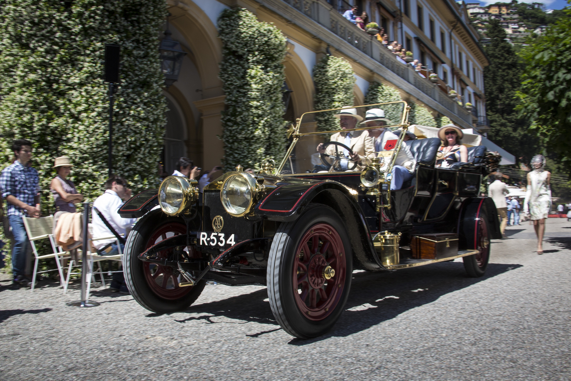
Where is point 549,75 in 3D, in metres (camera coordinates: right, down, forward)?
(4.83, -2.11, 7.84)

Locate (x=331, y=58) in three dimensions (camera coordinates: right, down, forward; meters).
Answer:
(1.41, -4.09, 13.30)

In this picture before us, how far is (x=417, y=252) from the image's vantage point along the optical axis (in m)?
4.40

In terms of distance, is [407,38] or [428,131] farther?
[407,38]

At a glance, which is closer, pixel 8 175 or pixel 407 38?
pixel 8 175

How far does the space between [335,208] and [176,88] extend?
10.0 metres

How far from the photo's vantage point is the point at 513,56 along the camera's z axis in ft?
157

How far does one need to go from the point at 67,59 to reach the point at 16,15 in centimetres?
76

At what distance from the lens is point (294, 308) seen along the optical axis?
8.93 feet

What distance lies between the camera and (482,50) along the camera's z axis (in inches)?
1614

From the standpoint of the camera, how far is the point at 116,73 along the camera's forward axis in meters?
5.69

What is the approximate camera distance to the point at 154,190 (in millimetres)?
3979

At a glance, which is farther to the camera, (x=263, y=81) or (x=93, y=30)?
(x=263, y=81)

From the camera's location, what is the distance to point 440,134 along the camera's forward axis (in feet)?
22.4

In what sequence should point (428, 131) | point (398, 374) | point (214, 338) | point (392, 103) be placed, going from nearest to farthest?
point (398, 374) < point (214, 338) < point (392, 103) < point (428, 131)

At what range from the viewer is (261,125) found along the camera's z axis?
9359mm

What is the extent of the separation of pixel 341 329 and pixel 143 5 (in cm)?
572

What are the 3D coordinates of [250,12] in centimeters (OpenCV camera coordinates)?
(-80, -407, 983)

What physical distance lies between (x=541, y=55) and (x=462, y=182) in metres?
3.94

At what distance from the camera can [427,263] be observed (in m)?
4.12

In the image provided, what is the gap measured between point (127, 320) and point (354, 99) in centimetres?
1315

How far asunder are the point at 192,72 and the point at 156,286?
9738mm

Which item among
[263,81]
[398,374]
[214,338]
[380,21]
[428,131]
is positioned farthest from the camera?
[380,21]
